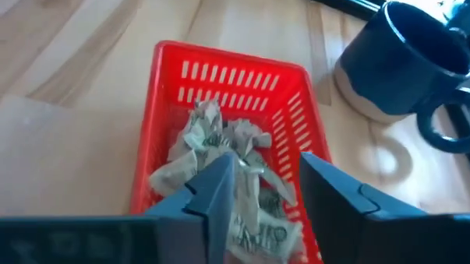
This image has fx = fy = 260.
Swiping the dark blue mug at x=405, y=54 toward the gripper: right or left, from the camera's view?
left
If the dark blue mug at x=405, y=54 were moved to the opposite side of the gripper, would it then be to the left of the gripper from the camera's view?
yes
